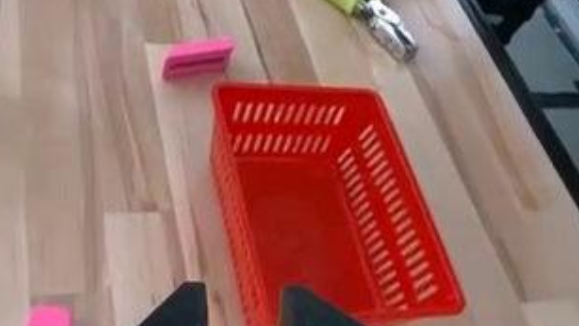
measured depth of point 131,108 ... 0.403 m
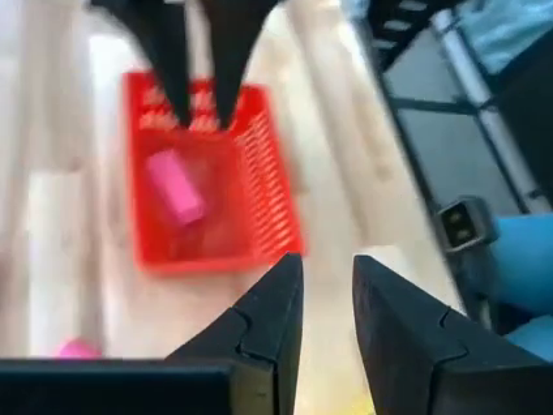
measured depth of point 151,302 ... 0.298 m
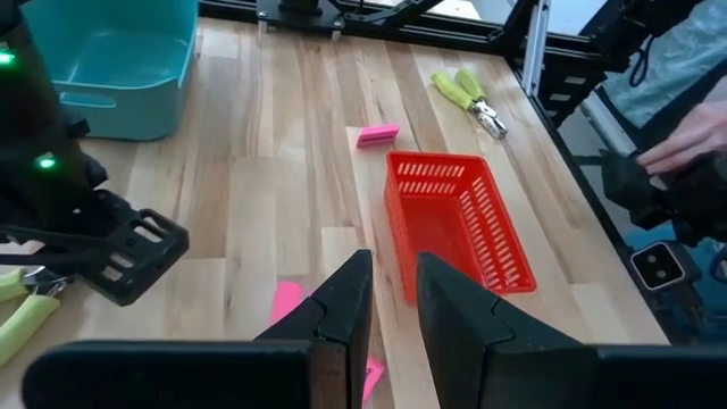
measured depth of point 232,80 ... 0.457 m
